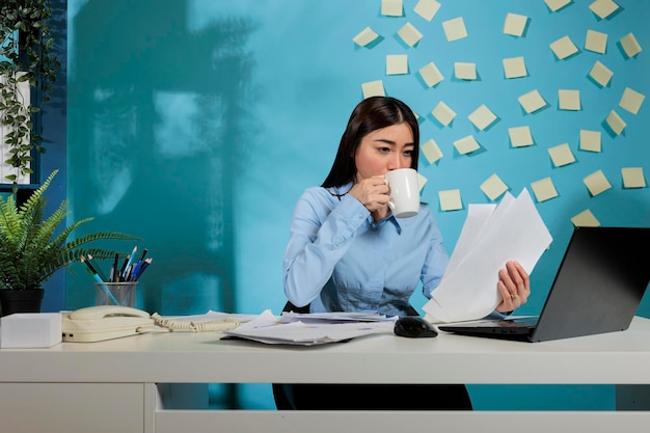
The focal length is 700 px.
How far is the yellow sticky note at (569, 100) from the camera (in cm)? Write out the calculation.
Edges: (558, 100), (580, 100)
Actual size: about 7.5 cm
Size in the image = 580 - 558 = 22 px
Depth = focal length * actual size / size in the image = 700 * 7.5 / 22 = 238.6 cm
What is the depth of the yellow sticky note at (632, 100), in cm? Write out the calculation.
Edges: (636, 91), (626, 111)
Actual size: about 7.5 cm
Size in the image = sqrt((636 - 626)^2 + (111 - 91)^2) = 22 px
Depth = focal length * actual size / size in the image = 700 * 7.5 / 22 = 238.6 cm
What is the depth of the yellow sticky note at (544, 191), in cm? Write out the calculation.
Edges: (533, 194), (554, 186)
Actual size: about 7.6 cm
Size in the image = sqrt((554 - 533)^2 + (194 - 186)^2) = 22 px
Depth = focal length * actual size / size in the image = 700 * 7.6 / 22 = 241.8 cm
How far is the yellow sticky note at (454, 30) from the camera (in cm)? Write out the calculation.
Edges: (444, 32), (465, 26)
Actual size: about 7.6 cm
Size in the image = sqrt((465 - 444)^2 + (32 - 26)^2) = 22 px
Depth = focal length * actual size / size in the image = 700 * 7.6 / 22 = 241.8 cm
